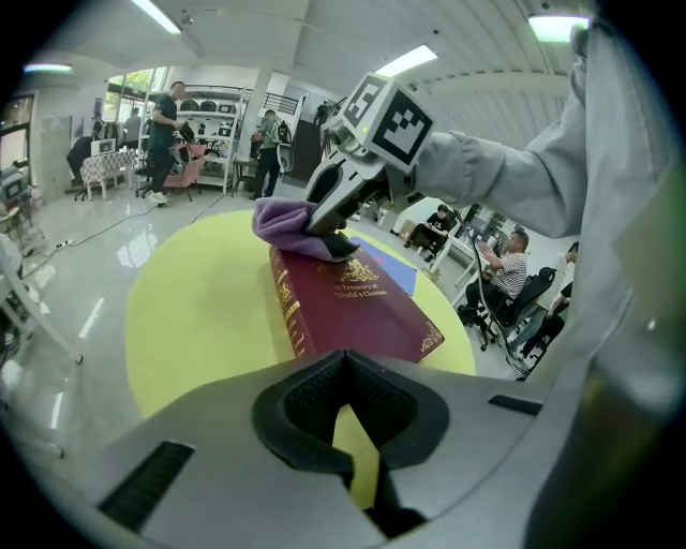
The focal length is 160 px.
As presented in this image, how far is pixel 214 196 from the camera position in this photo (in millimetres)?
2332

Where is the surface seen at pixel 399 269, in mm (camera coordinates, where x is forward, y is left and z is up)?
(419, -150, 4)

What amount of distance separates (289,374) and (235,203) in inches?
125.92

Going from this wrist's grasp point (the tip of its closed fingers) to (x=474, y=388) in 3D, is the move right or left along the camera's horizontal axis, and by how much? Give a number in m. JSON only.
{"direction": "right", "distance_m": 0.046}

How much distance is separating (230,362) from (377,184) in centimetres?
22.4

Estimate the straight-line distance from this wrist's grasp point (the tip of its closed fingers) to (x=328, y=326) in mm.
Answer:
39

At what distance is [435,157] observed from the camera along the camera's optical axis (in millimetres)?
150

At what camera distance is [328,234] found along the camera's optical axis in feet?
0.678

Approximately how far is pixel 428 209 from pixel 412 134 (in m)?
4.874

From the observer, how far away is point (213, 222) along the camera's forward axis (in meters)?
0.275

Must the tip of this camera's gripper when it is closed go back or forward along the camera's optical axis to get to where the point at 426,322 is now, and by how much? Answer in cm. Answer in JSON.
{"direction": "forward", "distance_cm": 7.3}

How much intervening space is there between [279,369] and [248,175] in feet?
13.009

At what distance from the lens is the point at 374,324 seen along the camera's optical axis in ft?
0.511

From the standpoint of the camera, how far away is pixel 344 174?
0.547 ft

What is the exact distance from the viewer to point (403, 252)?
3.335 meters

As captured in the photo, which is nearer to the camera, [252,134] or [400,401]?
[400,401]

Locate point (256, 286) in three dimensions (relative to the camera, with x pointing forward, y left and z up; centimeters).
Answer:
(19.4, 11.1, -2.0)

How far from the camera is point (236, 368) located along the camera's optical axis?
11.0 cm

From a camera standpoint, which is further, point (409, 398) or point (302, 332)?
point (302, 332)

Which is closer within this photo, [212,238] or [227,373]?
[227,373]

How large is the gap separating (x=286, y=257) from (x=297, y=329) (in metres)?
0.097

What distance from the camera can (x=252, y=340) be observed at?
0.451 ft

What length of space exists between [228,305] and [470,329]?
2.709 meters

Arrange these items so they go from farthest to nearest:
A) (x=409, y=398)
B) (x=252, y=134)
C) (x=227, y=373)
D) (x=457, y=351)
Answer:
(x=252, y=134) > (x=457, y=351) > (x=227, y=373) > (x=409, y=398)

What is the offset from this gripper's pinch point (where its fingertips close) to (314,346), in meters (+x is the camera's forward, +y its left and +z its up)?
(0.017, 0.032, -0.010)

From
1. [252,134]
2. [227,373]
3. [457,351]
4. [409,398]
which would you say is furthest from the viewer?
[252,134]

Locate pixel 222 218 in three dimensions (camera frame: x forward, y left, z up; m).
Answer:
(0.299, 0.266, 0.117)
